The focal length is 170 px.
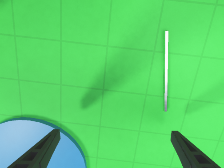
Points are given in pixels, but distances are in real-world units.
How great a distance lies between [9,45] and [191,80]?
4.94 inches

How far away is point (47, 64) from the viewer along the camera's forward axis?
11.4 centimetres

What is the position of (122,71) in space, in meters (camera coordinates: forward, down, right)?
(0.113, -0.009, 0.007)

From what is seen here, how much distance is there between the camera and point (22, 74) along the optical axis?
0.12 metres

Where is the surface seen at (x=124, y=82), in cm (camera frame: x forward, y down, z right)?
(11.5, -0.1, 0.9)

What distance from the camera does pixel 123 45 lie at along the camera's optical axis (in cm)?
10.7

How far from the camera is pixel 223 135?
12.5cm

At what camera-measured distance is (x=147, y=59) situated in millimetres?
109

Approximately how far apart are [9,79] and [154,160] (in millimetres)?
128

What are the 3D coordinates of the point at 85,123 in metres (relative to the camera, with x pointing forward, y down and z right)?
(0.128, 0.031, -0.021)

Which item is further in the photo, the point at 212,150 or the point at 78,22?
the point at 212,150

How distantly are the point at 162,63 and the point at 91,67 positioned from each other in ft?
0.16

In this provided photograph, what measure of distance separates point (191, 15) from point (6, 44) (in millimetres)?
120

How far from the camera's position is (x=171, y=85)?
11.4cm

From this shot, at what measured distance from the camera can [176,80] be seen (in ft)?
0.37

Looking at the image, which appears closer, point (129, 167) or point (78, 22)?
point (78, 22)

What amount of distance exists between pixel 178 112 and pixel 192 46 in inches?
1.86

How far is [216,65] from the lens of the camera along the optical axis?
0.11 m

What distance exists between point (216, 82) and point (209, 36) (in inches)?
1.23

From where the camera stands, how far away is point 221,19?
0.10 metres

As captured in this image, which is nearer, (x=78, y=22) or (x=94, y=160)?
(x=78, y=22)
